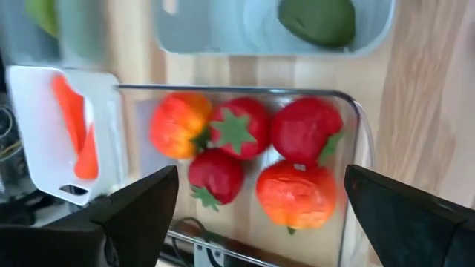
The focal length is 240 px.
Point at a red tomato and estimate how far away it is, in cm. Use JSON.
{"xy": [240, 117], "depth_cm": 23.0}
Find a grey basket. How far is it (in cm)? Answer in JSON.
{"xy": [233, 27], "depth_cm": 27.2}
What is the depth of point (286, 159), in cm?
24.9
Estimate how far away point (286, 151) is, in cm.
21.8
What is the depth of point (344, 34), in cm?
19.6
